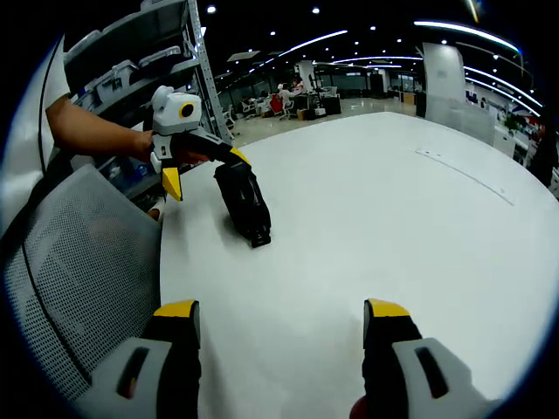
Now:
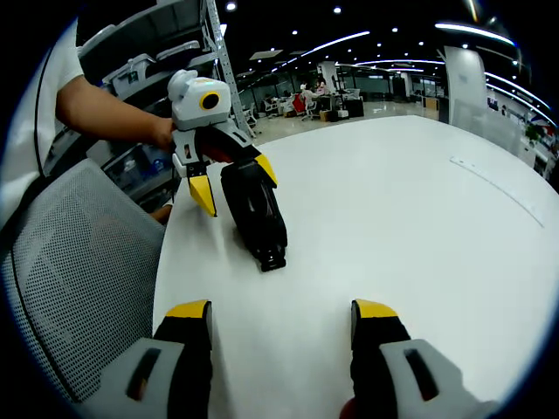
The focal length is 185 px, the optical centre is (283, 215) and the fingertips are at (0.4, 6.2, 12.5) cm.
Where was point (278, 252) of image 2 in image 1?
[264, 231]
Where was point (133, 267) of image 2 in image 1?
[135, 260]
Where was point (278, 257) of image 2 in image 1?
[264, 235]
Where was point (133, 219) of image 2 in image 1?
[132, 217]
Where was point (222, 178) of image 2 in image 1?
[217, 175]
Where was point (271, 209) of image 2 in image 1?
[256, 197]
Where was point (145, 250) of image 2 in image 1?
[145, 244]
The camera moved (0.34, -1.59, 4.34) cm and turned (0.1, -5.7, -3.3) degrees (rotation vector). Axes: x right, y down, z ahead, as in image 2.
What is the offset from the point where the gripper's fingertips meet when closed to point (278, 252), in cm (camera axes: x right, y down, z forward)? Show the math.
Match in image 1: (264, 231)
Lens distortion: small
Corrected for the turn = (264, 231) rotated by (-0.1, 5.7, 3.3) degrees = (282, 231)
Disparity in y = 231 - 252 = -21 px
Pixels from centre = 231 - 215 = 16 px
Depth = (focal length × move down - pixels from centre × move ahead) / disparity = (185 × (-1.59) - 16 × 4.34) / (-21) = (-294.15 - 69.44) / (-21) = -363.59 / (-21) = 17.3 cm
Right of the camera = (x - centre x) × depth / focal length = (278 - 283) × 17.3 / 185 = -0.5 cm
Down from the camera = (y - centre y) × depth / focal length = (252 - 215) × 17.3 / 185 = 3.5 cm
Offset = (right, down, depth) - fingertips = (-0.5, 3.5, 17.3) - (0.4, 6.2, 12.5) = (-0.9, -2.7, 4.8) cm
Is that point where the fingertips would close? no
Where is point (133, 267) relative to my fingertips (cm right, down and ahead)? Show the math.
Match in image 1: (135, 260)
Lens distortion: too large to triangulate
Estimated depth ≈ 17.8 cm
Right of the camera ≈ -19.9 cm
Down from the camera ≈ 6.9 cm
Offset = (right, down, depth) - fingertips = (-19.9, 6.9, 17.8) - (0.4, 6.2, 12.5) = (-20.3, 0.7, 5.3) cm
Is that point where the fingertips would close? no
